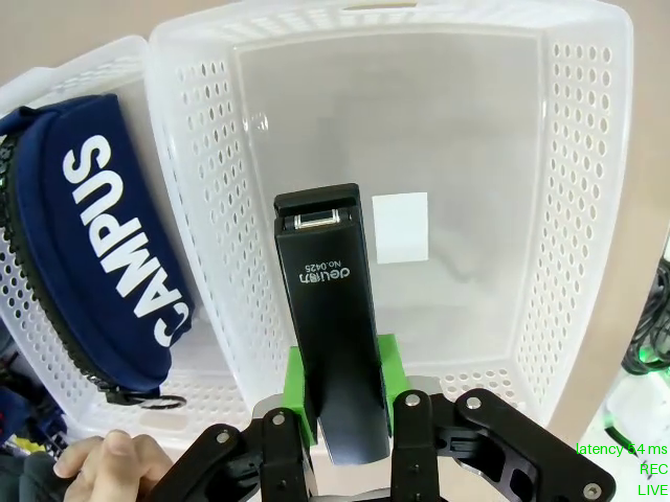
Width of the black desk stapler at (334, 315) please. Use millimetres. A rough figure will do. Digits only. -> 26
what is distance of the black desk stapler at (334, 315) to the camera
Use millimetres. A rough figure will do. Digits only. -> 121
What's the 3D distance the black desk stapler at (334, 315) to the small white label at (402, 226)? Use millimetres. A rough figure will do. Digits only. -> 137
